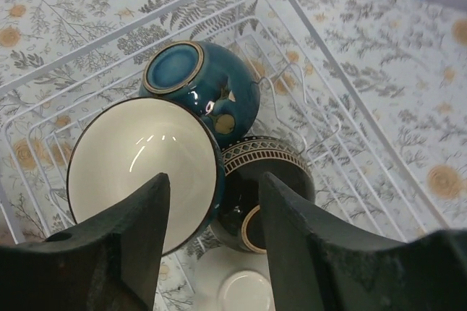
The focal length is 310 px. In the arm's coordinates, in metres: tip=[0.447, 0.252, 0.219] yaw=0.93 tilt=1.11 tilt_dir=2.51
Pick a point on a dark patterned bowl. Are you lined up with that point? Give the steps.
Dark patterned bowl: pixel (244, 188)
Spot straight below the gripper: (216, 189)
Gap right in the picture ≈ 0.022 m
Gap up in the picture ≈ 0.004 m
Picture right, in the arm's axes = (cos(yaw), sin(yaw)) = (cos(0.93), sin(0.93)) = (0.598, 0.802)
Picture up, in the arm's axes = (-sin(yaw), cos(yaw)) = (-0.802, 0.598)
Move = gap right × picture right + gap up × picture up = 0.022 × (0.598, 0.802) + 0.004 × (-0.802, 0.598) = (0.010, 0.020) m
Target = tip + move = (0.447, 0.252) + (0.010, 0.020) = (0.457, 0.272) m
Distance to move = √(0.010² + 0.020²) = 0.022 m
Lined up (within 0.02 m)? 0.022 ≥ 0.02, so no
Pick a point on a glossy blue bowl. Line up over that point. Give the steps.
Glossy blue bowl: pixel (199, 79)
Spot straight below the gripper: (216, 189)
Gap right in the picture ≈ -0.015 m
Gap up in the picture ≈ 0.091 m
Picture right, in the arm's axes = (cos(yaw), sin(yaw)) = (cos(0.93), sin(0.93)) = (0.598, 0.802)
Picture up, in the arm's axes = (-sin(yaw), cos(yaw)) = (-0.802, 0.598)
Move = gap right × picture right + gap up × picture up = -0.015 × (0.598, 0.802) + 0.091 × (-0.802, 0.598) = (-0.082, 0.042) m
Target = tip + move = (0.447, 0.252) + (-0.082, 0.042) = (0.365, 0.294) m
Distance to move = √((-0.082)² + 0.042²) = 0.092 m
Already lined up (within 0.02 m)? 0.092 ≥ 0.02, so no
